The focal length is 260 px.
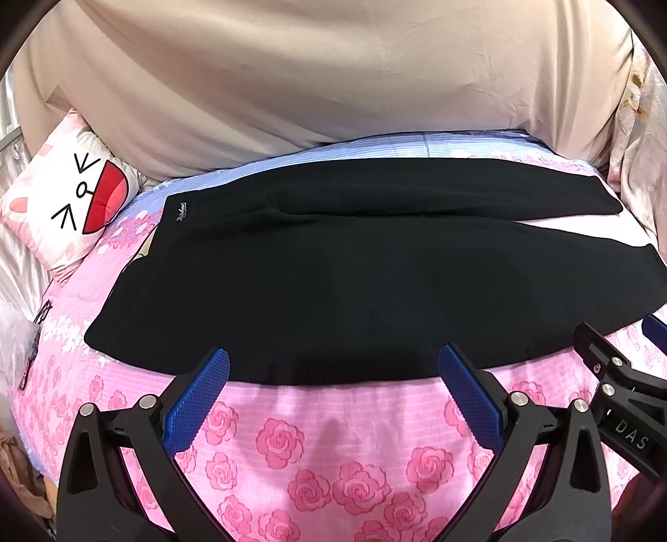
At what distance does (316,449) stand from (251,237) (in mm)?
236

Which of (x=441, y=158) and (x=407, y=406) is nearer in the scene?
(x=407, y=406)

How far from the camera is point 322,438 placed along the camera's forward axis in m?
0.153

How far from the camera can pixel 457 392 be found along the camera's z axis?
3.55 inches

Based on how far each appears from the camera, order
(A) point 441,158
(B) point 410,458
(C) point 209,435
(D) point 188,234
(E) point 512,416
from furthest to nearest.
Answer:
1. (A) point 441,158
2. (D) point 188,234
3. (C) point 209,435
4. (B) point 410,458
5. (E) point 512,416

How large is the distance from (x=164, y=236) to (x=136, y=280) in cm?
10.2

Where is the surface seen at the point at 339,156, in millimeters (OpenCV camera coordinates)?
(14, -214, 446)

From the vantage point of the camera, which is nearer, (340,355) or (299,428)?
(299,428)

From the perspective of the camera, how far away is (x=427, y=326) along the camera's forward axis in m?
0.195

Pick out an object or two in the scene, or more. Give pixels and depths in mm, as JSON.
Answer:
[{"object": "black pants", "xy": [354, 283], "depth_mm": 235}, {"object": "rose-print bedsheet", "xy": [333, 450], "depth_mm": 145}]

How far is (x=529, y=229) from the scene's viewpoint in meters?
0.247

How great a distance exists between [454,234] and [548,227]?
16.4 cm

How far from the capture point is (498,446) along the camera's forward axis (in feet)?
0.171

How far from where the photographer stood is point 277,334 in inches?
8.27

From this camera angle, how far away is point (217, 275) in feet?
0.870

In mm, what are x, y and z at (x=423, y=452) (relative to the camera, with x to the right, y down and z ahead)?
(62, 123, 134)

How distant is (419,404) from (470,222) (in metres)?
0.211

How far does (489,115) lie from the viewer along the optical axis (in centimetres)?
36.4
